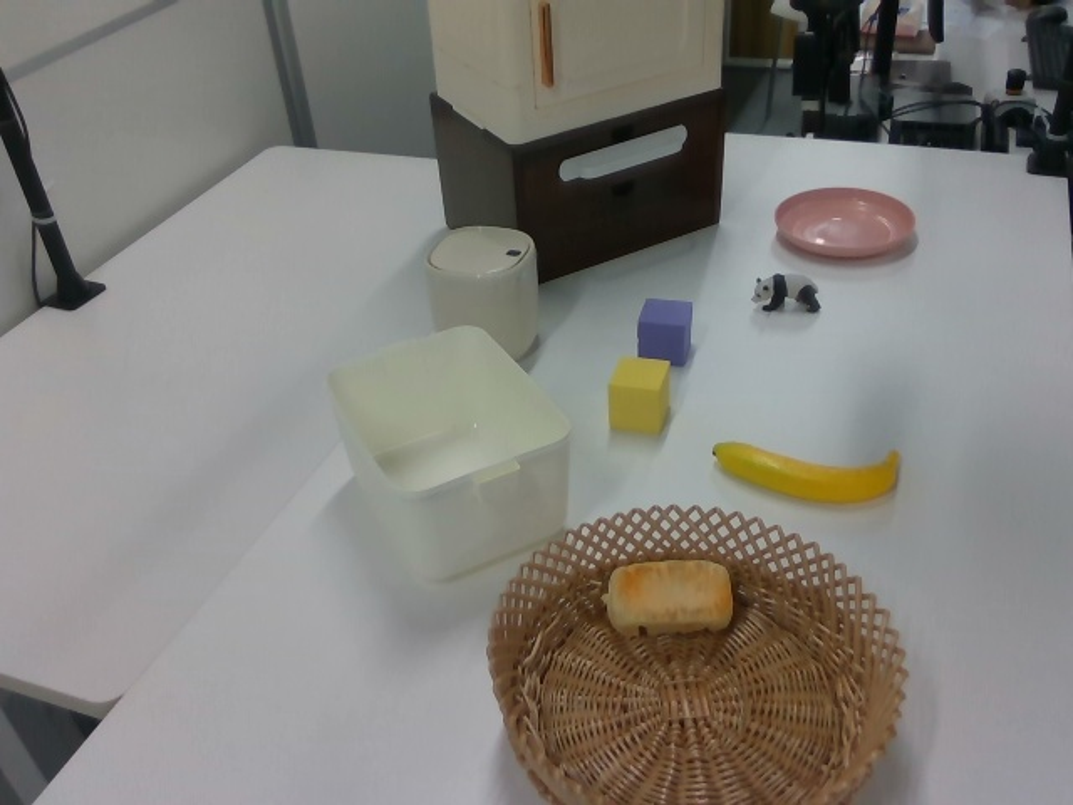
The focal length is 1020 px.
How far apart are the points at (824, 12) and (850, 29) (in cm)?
5.8
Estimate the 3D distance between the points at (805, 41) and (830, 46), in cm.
4.4
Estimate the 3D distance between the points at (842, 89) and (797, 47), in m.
0.138
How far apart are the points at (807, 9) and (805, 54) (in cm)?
4.7
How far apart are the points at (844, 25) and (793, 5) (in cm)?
6.1
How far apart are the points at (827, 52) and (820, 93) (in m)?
0.047
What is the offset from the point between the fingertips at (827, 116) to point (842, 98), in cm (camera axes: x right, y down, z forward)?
2.4, -2.7, 2.6
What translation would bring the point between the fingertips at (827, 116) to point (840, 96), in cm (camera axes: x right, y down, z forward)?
2.2, -2.9, 2.6
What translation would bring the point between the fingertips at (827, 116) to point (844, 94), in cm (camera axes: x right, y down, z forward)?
2.5, -3.0, 2.3
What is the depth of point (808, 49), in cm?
97.6
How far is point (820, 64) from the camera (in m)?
0.981
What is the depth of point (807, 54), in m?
0.979
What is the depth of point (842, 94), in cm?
109.7
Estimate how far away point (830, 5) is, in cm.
97.6
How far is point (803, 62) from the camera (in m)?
0.983
